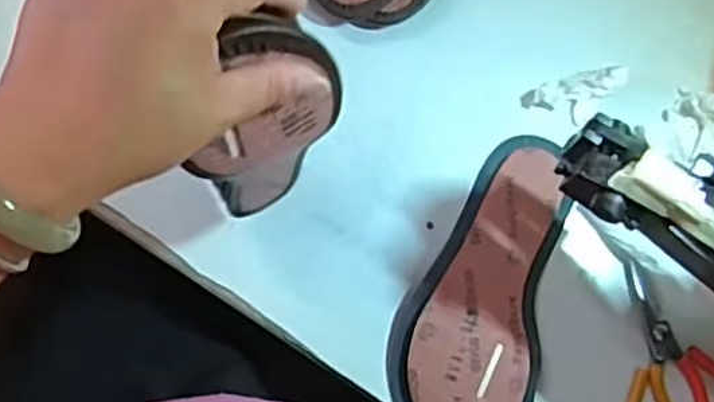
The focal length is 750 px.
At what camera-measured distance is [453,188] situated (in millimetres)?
614

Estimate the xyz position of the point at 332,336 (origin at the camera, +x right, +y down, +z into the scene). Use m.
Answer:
(-0.019, 0.107, 0.593)

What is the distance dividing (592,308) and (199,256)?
318 mm

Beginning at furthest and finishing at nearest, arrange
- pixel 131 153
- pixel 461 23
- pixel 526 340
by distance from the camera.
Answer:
pixel 461 23, pixel 526 340, pixel 131 153

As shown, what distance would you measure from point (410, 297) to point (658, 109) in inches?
10.44

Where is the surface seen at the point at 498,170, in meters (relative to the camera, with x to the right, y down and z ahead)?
(0.115, -0.025, 0.611)

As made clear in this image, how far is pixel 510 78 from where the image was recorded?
641 millimetres

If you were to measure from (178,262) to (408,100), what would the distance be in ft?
0.748

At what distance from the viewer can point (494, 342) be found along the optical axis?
22.17 inches

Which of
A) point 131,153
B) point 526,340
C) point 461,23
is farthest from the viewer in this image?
point 461,23

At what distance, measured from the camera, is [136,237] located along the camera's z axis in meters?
0.589

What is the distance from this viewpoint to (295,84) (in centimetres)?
34.4

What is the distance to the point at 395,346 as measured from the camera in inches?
22.78

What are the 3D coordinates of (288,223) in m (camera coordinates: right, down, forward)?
(-0.055, 0.019, 0.606)

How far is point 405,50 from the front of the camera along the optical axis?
63.7 centimetres

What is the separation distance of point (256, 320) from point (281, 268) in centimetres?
4.6

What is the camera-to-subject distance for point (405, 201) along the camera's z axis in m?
0.608

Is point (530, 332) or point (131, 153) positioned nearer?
point (131, 153)

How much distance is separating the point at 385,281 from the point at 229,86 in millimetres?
314

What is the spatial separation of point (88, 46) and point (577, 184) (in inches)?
12.02

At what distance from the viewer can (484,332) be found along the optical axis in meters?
0.564

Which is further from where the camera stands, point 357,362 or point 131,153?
point 357,362
